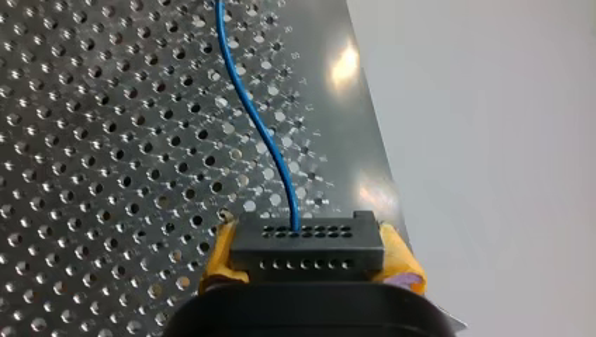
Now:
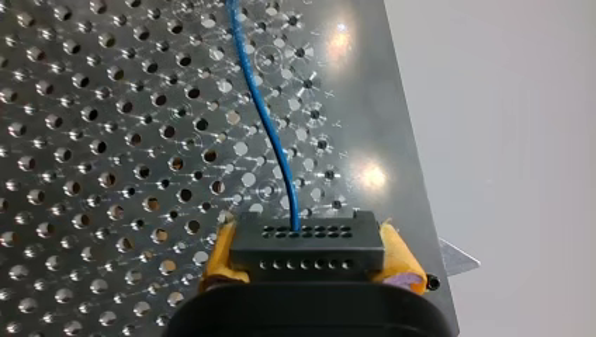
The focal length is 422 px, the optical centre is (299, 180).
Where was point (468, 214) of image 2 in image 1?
[454, 280]
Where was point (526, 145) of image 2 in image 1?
[503, 219]
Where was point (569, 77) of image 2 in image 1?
[540, 160]
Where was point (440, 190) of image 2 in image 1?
[429, 260]
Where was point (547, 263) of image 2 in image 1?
[526, 322]
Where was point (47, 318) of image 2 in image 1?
out of view
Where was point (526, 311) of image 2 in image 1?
out of view
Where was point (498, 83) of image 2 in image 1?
[476, 167]
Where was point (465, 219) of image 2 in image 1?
[452, 285]
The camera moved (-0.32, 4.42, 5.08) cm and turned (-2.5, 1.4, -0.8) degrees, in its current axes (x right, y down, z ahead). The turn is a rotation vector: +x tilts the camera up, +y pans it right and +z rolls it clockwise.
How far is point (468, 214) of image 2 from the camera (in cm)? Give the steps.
Match in image 1: (454, 280)
Lens distortion: small
With the camera's turn undone = (454, 280) rotated by (2.5, -1.4, 0.8) degrees = (440, 262)
Parallax in y = 262 - 214 = 48 px
Pixels from centre = 262 - 180 = 82 px
Depth = (focal length * move down - pixels from centre * move ahead) / parallax = (422 * 4.42 - 82 * 5.08) / 48 = (1865.24 - 416.56) / 48 = 1448.68 / 48 = 30.2 cm
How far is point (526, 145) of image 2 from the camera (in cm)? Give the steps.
Match in image 1: (503, 219)
Lens distortion: small
With the camera's turn undone = (503, 219) rotated by (2.5, -1.4, 0.8) degrees = (489, 203)
Parallax in y = 203 - 145 = 58 px
Pixels from centre = 203 - 180 = 23 px
Depth = (focal length * move down - pixels from centre * move ahead) / parallax = (422 * 4.42 - 23 * 5.08) / 58 = (1865.24 - 116.84) / 58 = 1748.4 / 58 = 30.1 cm
